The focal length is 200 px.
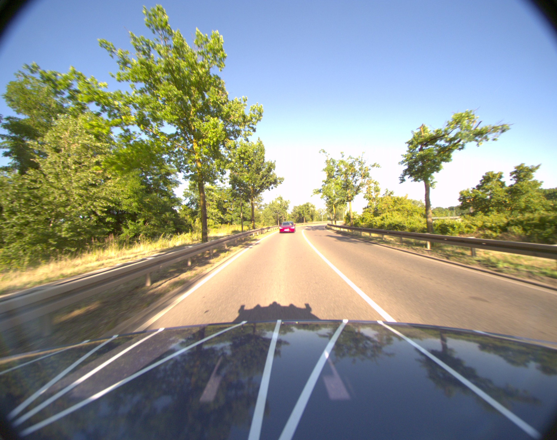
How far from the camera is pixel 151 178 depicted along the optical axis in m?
23.6

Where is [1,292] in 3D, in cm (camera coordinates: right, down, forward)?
(-738, 187, 520)

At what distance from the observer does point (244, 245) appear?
12.7 m

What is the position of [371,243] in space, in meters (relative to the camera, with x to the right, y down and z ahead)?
(5.82, 1.33, 12.34)

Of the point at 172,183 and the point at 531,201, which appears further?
the point at 172,183

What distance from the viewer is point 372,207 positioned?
30.1 m

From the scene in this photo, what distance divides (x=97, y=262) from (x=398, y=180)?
49.5 ft

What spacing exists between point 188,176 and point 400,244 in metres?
11.5

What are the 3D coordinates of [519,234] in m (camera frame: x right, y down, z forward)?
(10.34, 0.52, 8.42)

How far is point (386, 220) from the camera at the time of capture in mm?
20845

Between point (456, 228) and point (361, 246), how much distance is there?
5.46 meters

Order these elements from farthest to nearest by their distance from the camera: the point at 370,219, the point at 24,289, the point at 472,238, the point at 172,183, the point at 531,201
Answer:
1. the point at 172,183
2. the point at 370,219
3. the point at 531,201
4. the point at 472,238
5. the point at 24,289

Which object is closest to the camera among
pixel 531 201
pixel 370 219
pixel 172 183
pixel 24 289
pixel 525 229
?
pixel 24 289

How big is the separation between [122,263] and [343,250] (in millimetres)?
10426

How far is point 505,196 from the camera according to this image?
541 inches

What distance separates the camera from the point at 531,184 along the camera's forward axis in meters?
13.4

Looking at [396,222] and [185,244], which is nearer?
[185,244]

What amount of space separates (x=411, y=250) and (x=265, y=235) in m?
13.8

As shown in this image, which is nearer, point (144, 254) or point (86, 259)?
point (86, 259)

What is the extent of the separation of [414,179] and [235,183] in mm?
15966

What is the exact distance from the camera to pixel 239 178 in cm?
2093

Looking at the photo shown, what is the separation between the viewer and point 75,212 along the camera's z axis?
984 cm

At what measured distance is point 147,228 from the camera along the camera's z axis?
1814 centimetres
